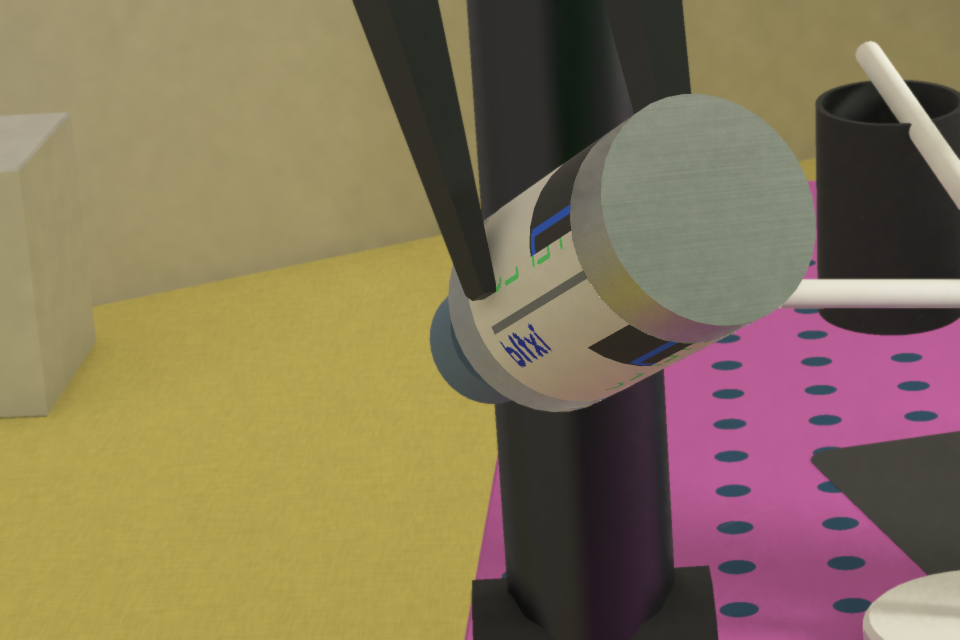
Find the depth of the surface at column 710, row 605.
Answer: around 1.03 meters
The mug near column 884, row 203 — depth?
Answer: around 1.37 meters
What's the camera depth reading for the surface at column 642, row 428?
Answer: around 1.01 meters
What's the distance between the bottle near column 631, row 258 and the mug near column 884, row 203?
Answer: around 0.81 meters
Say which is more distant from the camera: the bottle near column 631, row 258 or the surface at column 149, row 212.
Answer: the surface at column 149, row 212
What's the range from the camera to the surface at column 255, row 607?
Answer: around 3.55 meters
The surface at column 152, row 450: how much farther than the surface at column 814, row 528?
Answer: around 2.65 meters
